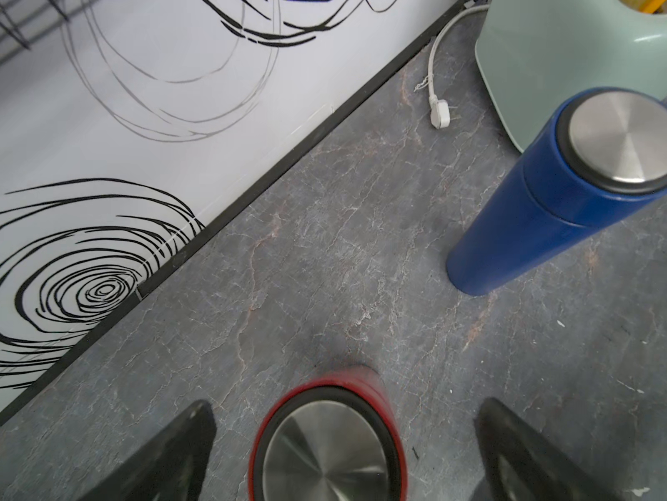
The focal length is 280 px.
The scene depth at the red thermos located at (x=327, y=455) is eleven centimetres.
Seen from the camera, point (x=332, y=199) lies at a depth of forty centimetres.
The front-to-back separation from the blue thermos located at (x=552, y=208) back to the table located at (x=336, y=268) is twenty-one centimetres.
Comparing the toaster located at (x=575, y=56) with point (x=169, y=287), the object at greater depth is point (x=169, y=287).
